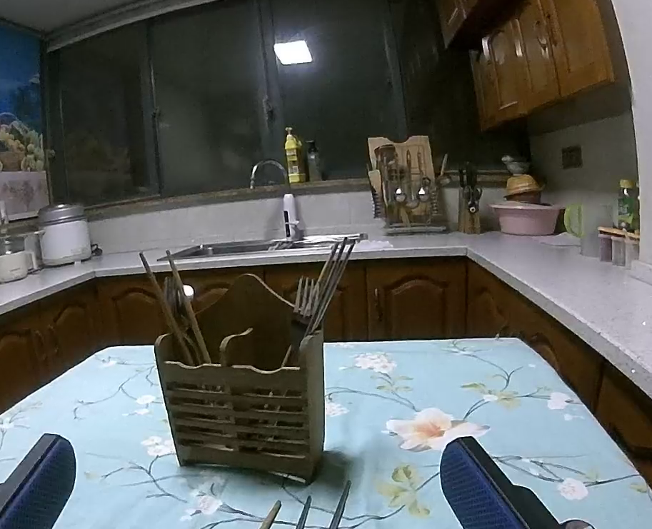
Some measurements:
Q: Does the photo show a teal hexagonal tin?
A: nope
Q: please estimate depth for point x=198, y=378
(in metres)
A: 0.378 meters
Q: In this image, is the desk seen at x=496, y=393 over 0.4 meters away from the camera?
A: yep
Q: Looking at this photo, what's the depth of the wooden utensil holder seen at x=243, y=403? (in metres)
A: 0.374 meters
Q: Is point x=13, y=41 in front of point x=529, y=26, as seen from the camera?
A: nope
